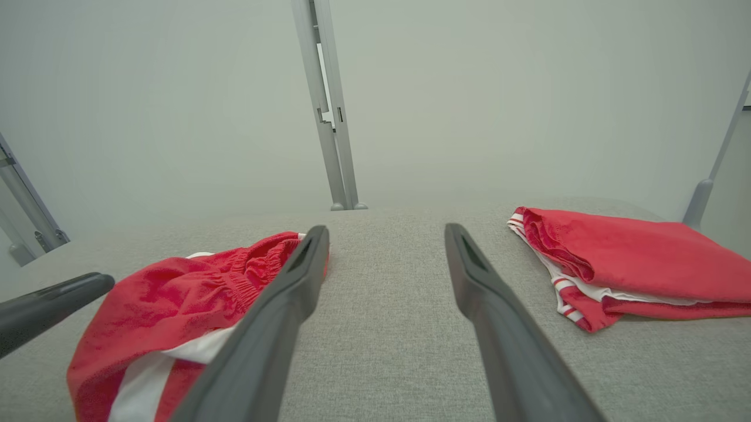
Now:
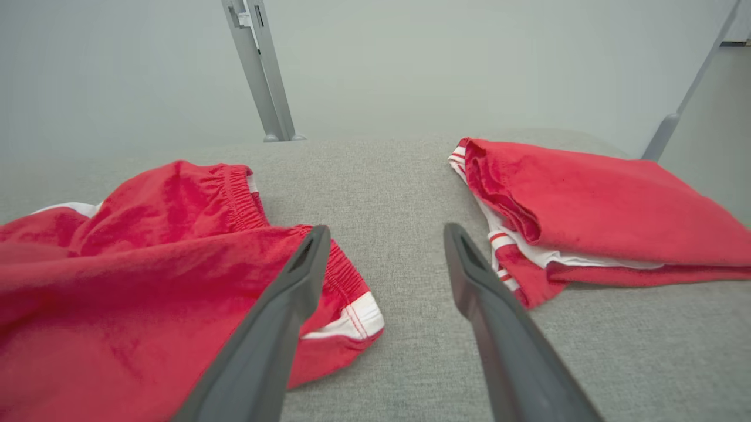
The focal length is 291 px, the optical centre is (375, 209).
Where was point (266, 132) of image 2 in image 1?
[334, 202]
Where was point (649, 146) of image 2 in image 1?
[690, 211]
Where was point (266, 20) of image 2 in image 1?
[344, 118]
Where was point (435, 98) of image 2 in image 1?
[479, 172]
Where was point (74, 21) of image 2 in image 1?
[197, 118]
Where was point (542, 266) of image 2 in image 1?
[598, 300]
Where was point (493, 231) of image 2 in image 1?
[554, 277]
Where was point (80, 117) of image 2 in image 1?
[185, 189]
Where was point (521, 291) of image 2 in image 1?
[584, 319]
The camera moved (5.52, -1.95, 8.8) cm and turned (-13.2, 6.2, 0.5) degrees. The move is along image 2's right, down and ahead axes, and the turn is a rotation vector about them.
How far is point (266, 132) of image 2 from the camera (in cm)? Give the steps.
Same point in image 1: (334, 202)
Lens distortion: small
Without the rotation = (334, 202) rotated by (13.2, -6.2, -0.5) degrees = (299, 133)
Shift in x = 299 - 266 = 33 px
Pixels from centre = 299 - 375 = -76 px
Depth = (focal length × move right - pixels from centre × move ahead) / shift = (291 × 5.52 - (-76) × 8.8) / 33 = (1606.32 - (-668.8)) / 33 = 2275.12 / 33 = 68.9 cm
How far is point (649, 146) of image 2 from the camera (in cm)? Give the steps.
Same point in image 1: (690, 211)
Lens distortion: too large to triangulate
Estimated depth ≈ 74.3 cm
